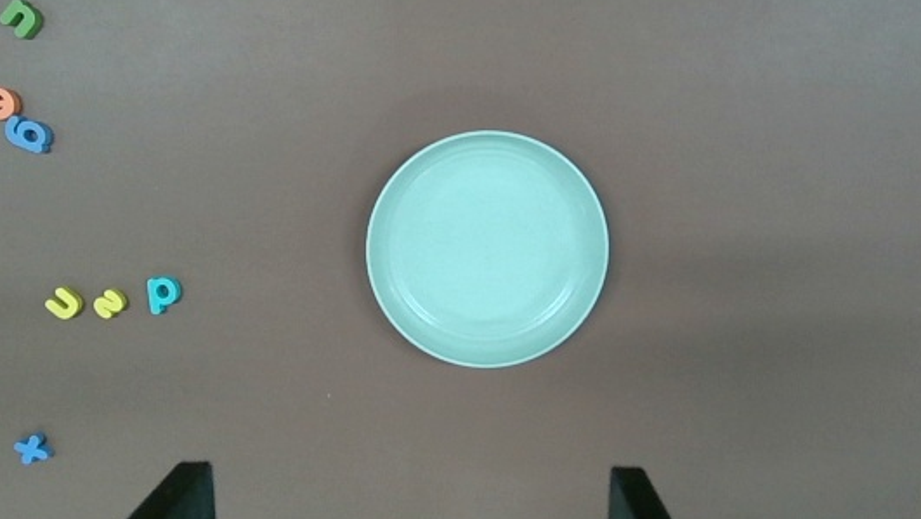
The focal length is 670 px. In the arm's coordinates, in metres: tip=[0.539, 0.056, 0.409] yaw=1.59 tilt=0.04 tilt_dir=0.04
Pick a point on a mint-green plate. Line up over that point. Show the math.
Mint-green plate: pixel (486, 242)
Where the gripper would land: (444, 231)
Offset right in the picture ~ 0.036 m
Offset up in the picture ~ -0.010 m
Picture right, in the arm's axes = (cos(yaw), sin(yaw)) = (cos(1.59), sin(1.59)) = (-0.019, 1.000)
Picture up, in the arm's axes = (-sin(yaw), cos(yaw)) = (-1.000, -0.019)
Move = offset right * picture right + offset up * picture up = 0.036 * (-0.019, 1.000) + (-0.010) * (-1.000, -0.019) = (0.009, 0.036) m
New position = tip + move = (0.539, 0.056) + (0.009, 0.036) = (0.548, 0.092) m
Length of the move = sqrt(0.009**2 + 0.036**2) = 0.037 m
Lined up before moving (within 0.02 m)? 0.037 >= 0.02, so no
